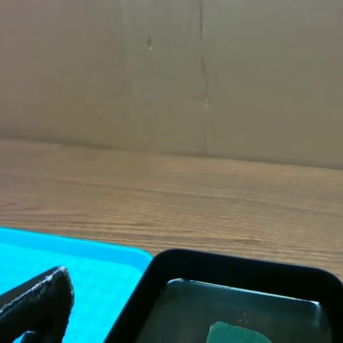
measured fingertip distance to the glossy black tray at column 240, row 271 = 9.3 inches.
